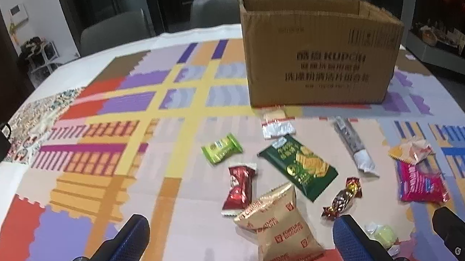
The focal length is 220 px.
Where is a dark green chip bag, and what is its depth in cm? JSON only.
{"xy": [302, 167], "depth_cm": 25.1}
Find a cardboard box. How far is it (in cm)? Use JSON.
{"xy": [313, 50], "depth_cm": 26.0}
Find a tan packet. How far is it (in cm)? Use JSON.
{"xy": [287, 242], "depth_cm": 17.8}
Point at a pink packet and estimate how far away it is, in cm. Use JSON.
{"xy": [417, 185], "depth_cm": 20.1}
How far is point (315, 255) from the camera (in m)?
0.186
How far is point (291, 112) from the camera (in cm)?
32.9
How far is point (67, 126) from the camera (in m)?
0.391
